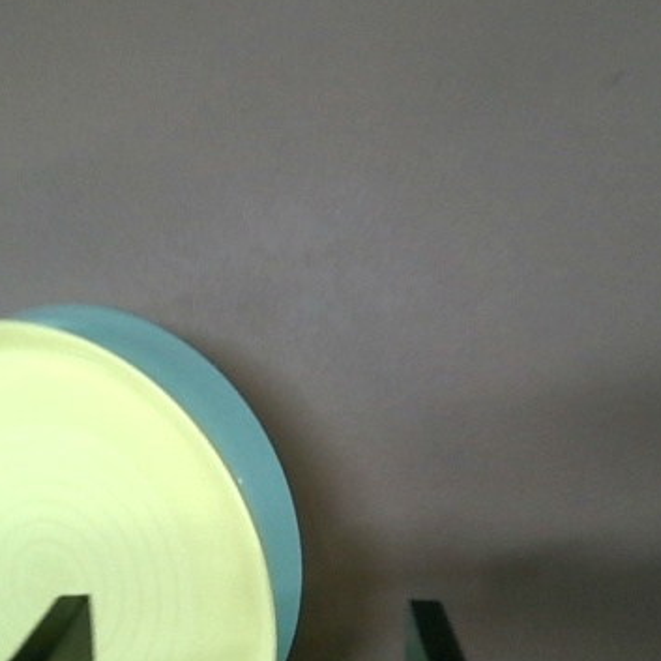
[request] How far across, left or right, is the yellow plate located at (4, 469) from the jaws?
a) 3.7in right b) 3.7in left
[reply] b
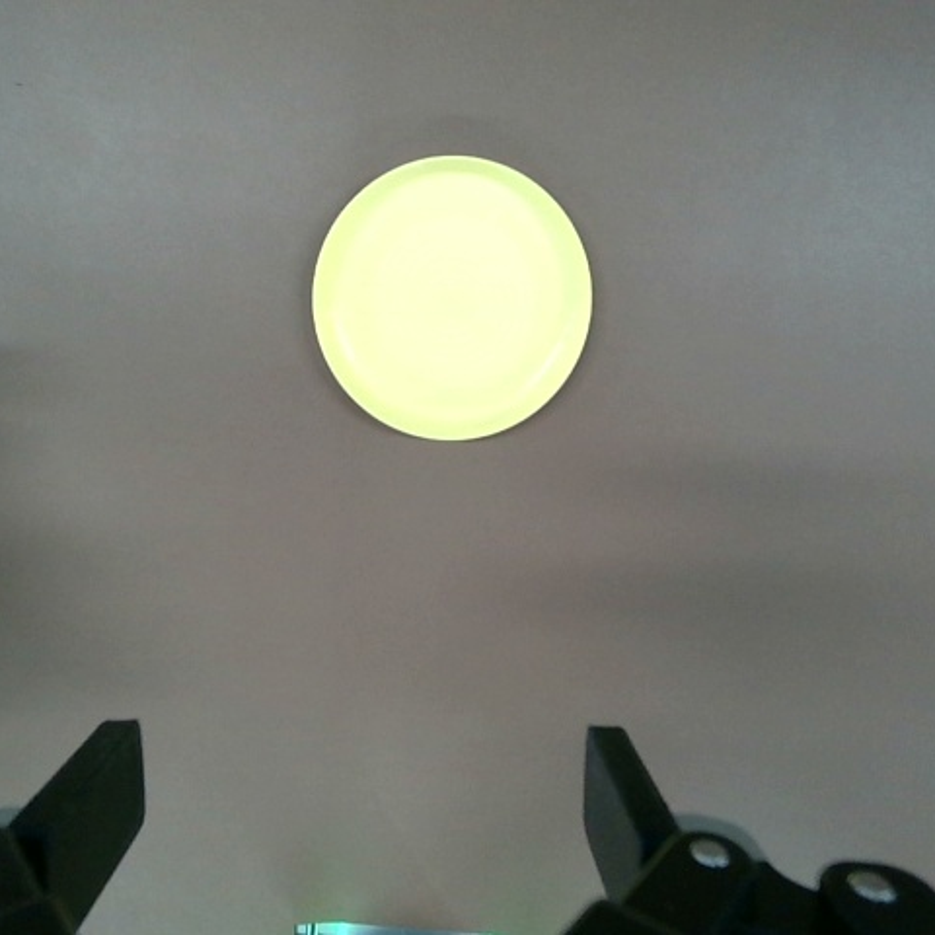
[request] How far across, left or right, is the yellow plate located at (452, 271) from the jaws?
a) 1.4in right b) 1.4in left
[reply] a
